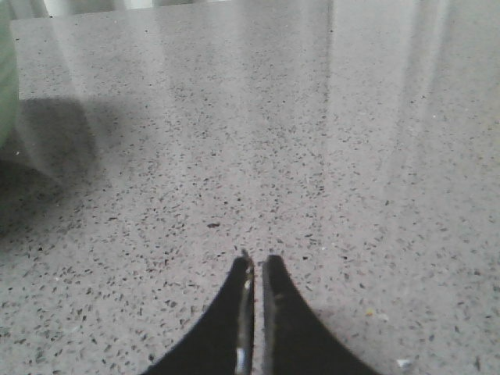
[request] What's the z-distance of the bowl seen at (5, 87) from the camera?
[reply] Somewhere near 20.1 cm.
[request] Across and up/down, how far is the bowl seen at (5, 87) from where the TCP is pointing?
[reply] Adjust 12.8 cm left and 4.5 cm up.
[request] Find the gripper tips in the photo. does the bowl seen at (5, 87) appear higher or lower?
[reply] In the photo, the bowl seen at (5, 87) appears higher than the gripper tips.
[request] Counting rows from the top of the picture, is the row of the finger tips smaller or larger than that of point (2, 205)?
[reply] The row number is larger for the finger tips.
